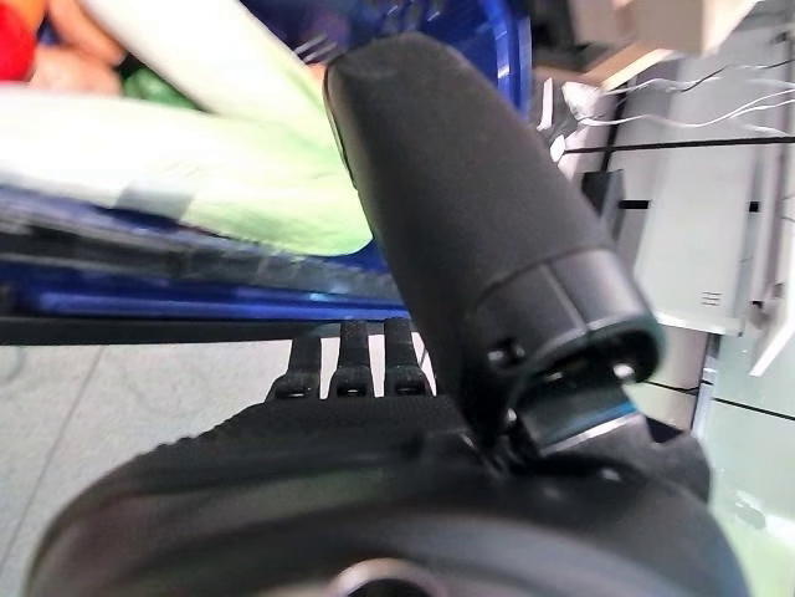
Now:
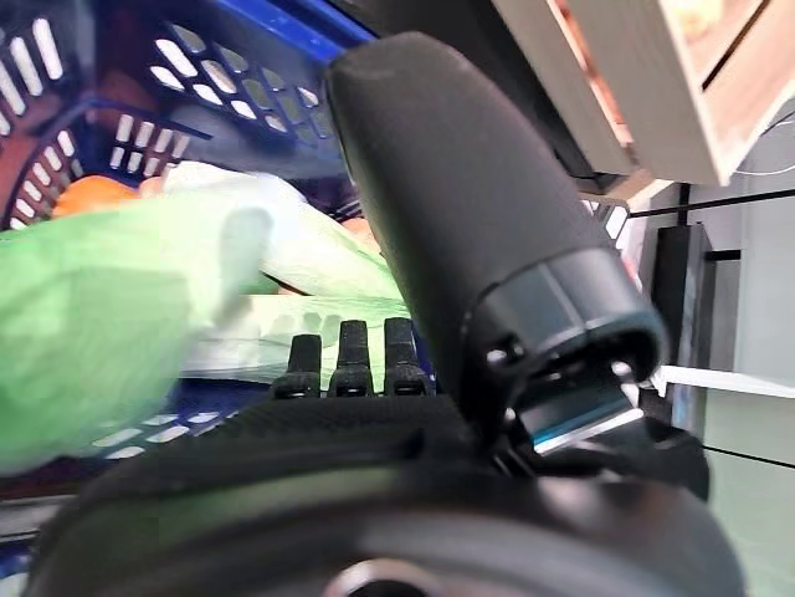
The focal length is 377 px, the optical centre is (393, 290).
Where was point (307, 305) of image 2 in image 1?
[272, 146]
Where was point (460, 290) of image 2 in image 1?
on the gripper
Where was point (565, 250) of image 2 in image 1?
on the gripper
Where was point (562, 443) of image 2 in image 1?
moved
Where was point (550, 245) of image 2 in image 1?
on the gripper
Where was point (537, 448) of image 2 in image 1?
moved
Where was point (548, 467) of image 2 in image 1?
on the gripper
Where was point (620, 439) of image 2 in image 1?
on the gripper
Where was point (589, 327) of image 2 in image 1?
on the gripper
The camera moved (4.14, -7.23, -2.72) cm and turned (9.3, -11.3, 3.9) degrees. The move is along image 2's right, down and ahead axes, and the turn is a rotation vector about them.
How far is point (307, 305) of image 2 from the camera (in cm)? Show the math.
Same point in image 1: (272, 146)
Lens distortion: small
Corrected for the turn = (272, 146) rotated by (-9.3, 11.3, -3.9) degrees = (347, 222)
Shift in y = 222 - 305 = -83 px
Pixels from centre = 222 - 290 = -68 px
Depth = (focal length * move down - pixels from centre * move ahead) / shift = (377 * (-7.23) - (-68) * (-2.72)) / (-83) = (-2725.71 - 184.96) / (-83) = -2910.67 / (-83) = 35.1 cm
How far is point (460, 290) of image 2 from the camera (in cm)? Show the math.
Same point in image 1: it moves with the camera, so can't triangulate
Depth by eye: about 5.7 cm
